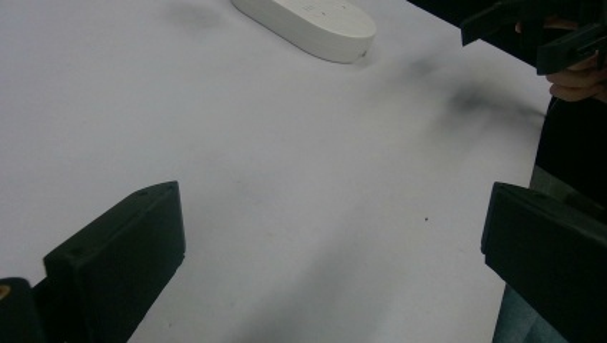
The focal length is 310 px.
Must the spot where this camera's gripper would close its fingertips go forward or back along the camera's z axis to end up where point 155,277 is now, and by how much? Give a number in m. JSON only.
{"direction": "back", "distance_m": 0.039}

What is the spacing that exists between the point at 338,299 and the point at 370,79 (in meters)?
0.233

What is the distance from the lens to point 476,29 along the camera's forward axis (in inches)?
11.88

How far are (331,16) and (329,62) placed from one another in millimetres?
49

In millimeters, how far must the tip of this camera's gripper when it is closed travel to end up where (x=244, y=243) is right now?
77

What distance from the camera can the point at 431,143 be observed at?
0.910 ft

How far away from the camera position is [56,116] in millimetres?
189

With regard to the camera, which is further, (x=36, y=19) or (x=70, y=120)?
(x=36, y=19)

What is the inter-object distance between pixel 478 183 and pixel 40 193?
0.299 m

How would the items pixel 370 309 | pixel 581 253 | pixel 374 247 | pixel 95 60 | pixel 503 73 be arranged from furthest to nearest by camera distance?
1. pixel 503 73
2. pixel 95 60
3. pixel 374 247
4. pixel 370 309
5. pixel 581 253

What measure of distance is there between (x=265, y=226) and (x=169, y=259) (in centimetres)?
10.1

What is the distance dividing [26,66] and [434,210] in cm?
29.9

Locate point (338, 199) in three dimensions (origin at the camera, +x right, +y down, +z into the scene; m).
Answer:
(0.023, 0.018, 0.207)

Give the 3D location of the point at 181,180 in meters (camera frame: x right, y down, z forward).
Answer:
(-0.073, 0.005, 0.184)

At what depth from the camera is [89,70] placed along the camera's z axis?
221mm

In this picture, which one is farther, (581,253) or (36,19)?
(36,19)

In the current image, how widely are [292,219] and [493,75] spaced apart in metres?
0.387

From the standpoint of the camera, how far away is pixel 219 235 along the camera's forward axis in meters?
0.169

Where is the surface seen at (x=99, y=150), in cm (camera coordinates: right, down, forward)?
(-12.1, -1.2, 18.2)

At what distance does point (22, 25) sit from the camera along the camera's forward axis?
23.3cm

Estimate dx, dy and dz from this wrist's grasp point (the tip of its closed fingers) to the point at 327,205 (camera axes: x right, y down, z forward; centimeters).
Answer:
(0.6, 1.4, 8.8)

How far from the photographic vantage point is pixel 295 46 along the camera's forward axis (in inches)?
12.72

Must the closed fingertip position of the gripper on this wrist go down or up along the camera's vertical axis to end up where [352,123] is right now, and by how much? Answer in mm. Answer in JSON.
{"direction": "up", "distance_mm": 49}

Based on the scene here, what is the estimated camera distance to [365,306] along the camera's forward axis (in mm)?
165

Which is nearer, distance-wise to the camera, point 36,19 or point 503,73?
point 36,19

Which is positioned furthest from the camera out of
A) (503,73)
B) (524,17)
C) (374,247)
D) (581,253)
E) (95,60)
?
(503,73)

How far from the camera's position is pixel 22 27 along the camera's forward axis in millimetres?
231
